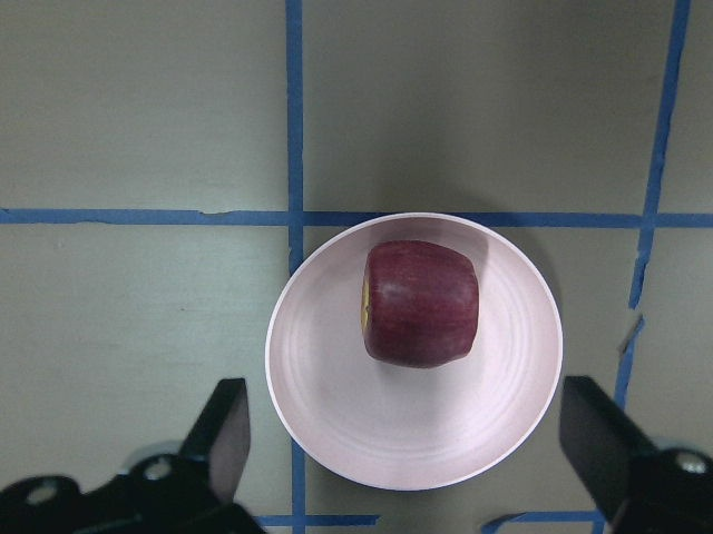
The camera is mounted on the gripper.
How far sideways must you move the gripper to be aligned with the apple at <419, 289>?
right by 1.5 cm
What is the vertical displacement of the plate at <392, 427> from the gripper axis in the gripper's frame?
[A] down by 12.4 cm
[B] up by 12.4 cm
A
